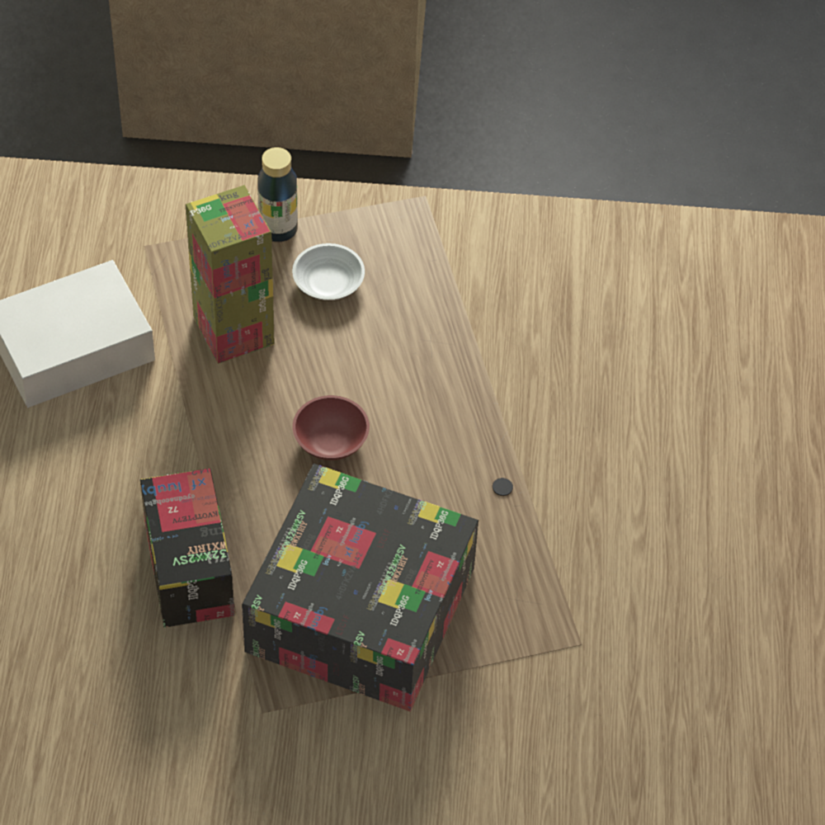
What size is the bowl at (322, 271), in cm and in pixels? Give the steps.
Real span ~ 7.6 cm
Endpoints: (293, 271), (364, 271)
Apparent span = 364 - 293 = 71 px
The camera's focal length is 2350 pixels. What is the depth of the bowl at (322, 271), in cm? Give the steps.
Depth = focal length * real span / apparent span = 2350 * 7.6 / 71 = 251.5 cm
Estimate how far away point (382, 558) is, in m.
2.218
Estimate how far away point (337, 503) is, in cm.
225.2
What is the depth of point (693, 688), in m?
2.248
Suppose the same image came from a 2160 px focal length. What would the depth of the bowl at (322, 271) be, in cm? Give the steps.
Depth = focal length * real span / apparent span = 2160 * 7.6 / 71 = 231.2 cm
